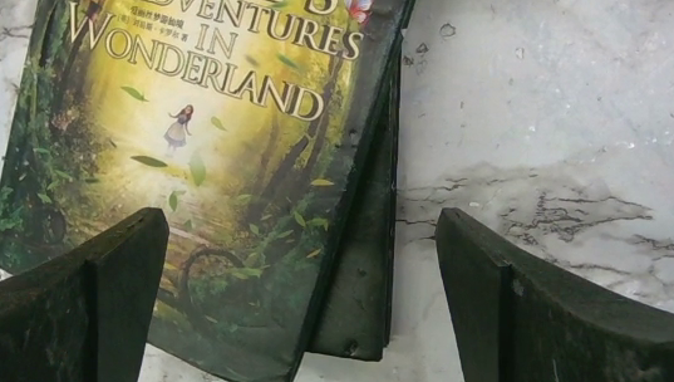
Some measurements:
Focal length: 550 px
Operator: Between the surface at (551, 155) and the surface at (368, 299), how far is it?
Robot: about 8.9 cm
Operator: Find the depth of the surface at (655, 263).
Robot: about 20.4 cm
Operator: What distance is the surface at (280, 111) from the camera at?
Robot: about 19.7 cm
